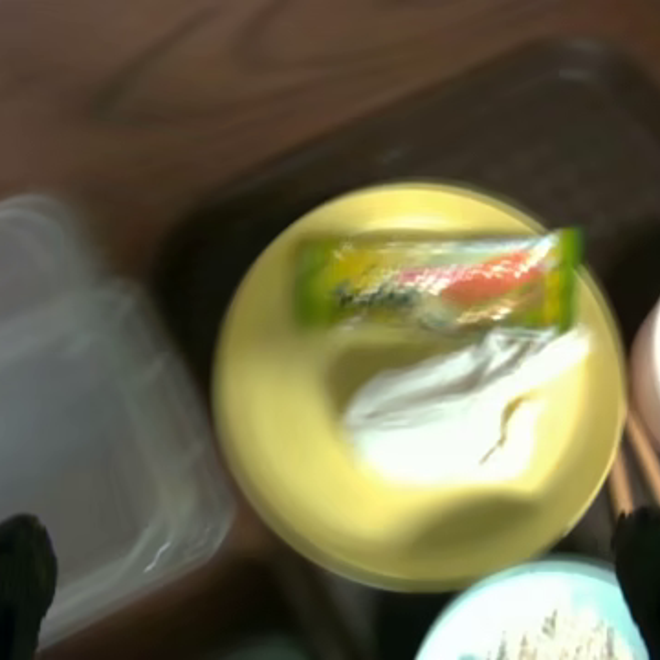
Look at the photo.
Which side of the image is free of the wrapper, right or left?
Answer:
left
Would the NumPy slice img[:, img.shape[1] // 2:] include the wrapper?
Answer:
yes
